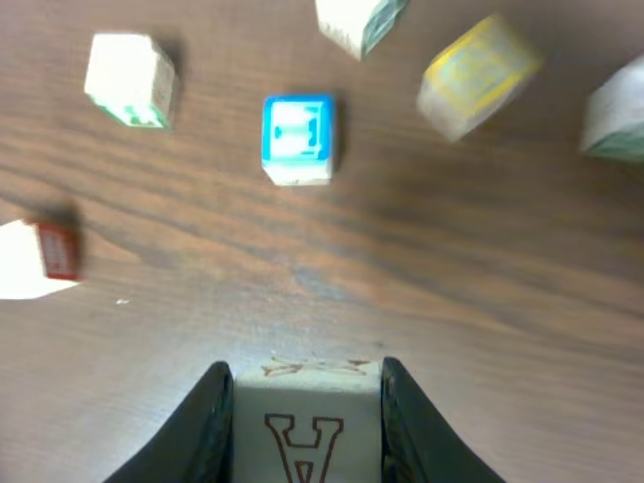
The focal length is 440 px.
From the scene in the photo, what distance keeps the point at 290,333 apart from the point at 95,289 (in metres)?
0.10

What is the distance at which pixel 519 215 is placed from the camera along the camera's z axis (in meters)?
0.20

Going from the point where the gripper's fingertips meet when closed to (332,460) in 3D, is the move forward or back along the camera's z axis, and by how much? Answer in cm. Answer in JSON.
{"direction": "back", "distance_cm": 1.8}

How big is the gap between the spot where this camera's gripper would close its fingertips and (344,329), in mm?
112

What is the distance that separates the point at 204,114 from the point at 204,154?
22 millimetres

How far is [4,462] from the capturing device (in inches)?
8.33

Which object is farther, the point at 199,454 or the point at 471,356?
the point at 471,356

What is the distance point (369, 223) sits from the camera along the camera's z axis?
211mm

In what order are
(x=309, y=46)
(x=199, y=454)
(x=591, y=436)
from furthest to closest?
(x=309, y=46) → (x=591, y=436) → (x=199, y=454)

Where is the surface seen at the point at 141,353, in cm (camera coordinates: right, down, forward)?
(-9.0, 5.6, 21.3)

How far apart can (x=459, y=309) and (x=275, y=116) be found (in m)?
0.12

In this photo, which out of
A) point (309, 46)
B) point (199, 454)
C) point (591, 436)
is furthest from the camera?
point (309, 46)

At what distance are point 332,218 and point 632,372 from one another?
0.482ft

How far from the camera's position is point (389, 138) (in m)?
0.21

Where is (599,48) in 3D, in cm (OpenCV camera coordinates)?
(13.1, -9.2, 21.2)

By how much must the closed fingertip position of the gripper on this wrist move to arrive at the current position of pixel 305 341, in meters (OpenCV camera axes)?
(-0.003, 0.013, 0.112)

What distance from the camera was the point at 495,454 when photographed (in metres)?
0.19

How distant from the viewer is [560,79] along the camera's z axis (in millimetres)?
212

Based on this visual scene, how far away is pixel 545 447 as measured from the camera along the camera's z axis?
19.2 centimetres

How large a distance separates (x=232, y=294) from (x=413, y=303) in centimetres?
8.7

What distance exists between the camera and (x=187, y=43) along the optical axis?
23.2cm

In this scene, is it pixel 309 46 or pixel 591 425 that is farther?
pixel 309 46

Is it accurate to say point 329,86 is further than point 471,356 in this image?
Yes

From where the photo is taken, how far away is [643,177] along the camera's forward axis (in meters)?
0.20

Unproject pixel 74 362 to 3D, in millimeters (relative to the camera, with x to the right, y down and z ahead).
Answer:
(-127, 62, 215)

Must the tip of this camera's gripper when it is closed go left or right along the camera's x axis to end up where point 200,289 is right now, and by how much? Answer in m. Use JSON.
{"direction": "left", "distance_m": 0.055}

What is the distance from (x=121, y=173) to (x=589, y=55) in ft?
0.79
